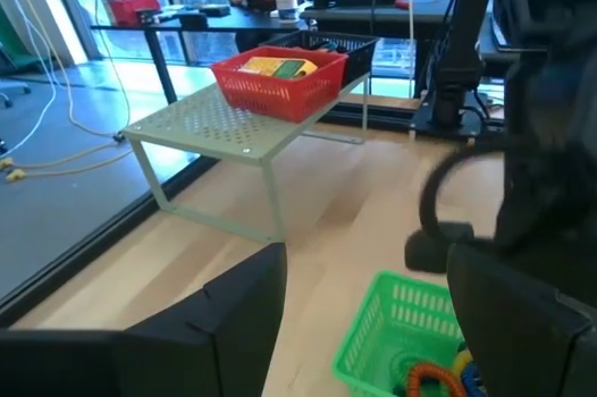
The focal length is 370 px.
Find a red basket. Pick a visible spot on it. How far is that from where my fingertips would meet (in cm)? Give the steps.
Where the fingertips would meet: pixel (366, 260), depth ~ 11.0 cm
Red basket: pixel (282, 98), depth ~ 43.6 cm
Ahead = object depth - fingertip depth = 43.6 - 11.0 = 32.6 cm
Right of the fingertips ~ -7.0 cm
Down from the fingertips ~ -13.6 cm
Straight-line distance = sqrt(ahead**2 + right**2 + down**2) = sqrt(32.6**2 + (-7.0)**2 + (-13.6)**2) = 36.0 cm
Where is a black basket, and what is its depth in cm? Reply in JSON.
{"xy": [360, 56], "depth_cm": 51.3}
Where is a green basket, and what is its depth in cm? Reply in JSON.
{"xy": [403, 334], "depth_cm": 36.2}
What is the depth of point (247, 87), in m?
0.459
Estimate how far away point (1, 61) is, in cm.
379.9
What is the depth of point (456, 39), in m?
0.554
